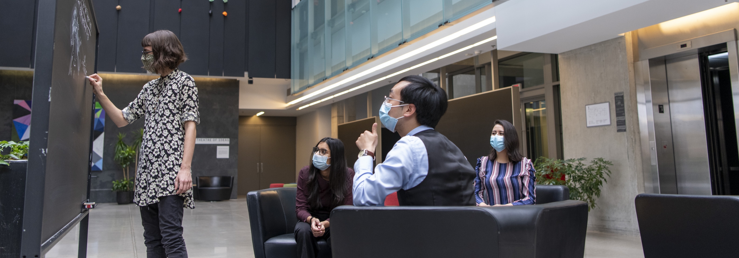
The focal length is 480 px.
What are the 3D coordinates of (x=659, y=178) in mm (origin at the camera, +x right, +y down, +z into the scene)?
(3226, 548, 5436)

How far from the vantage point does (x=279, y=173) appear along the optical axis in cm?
1621

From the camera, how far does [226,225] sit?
672cm

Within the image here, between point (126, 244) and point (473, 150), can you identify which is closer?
point (126, 244)

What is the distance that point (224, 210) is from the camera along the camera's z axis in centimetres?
936

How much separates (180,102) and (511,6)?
4359mm

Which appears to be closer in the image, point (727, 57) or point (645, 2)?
point (645, 2)

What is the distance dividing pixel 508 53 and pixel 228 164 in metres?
8.67

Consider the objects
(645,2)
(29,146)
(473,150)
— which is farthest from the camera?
(473,150)

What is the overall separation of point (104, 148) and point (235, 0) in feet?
16.5

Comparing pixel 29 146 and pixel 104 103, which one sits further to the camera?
pixel 104 103

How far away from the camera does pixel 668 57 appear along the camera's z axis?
5.48 metres

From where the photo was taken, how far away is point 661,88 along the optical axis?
18.2 feet

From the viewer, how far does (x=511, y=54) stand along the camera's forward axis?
7379mm

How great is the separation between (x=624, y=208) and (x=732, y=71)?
1.74 m

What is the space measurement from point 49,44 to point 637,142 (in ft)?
18.4

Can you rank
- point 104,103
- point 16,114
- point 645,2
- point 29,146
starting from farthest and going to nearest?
point 16,114 → point 645,2 → point 104,103 → point 29,146

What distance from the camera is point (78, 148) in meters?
2.01

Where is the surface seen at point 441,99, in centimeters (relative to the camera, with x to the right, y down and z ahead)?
(25, -10, 170)

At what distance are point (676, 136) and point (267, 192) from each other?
15.8 feet

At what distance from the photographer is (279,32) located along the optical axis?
12902 millimetres

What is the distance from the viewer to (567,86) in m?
6.19

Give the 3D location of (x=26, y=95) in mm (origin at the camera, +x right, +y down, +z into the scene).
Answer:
(-8123, -804, 11231)
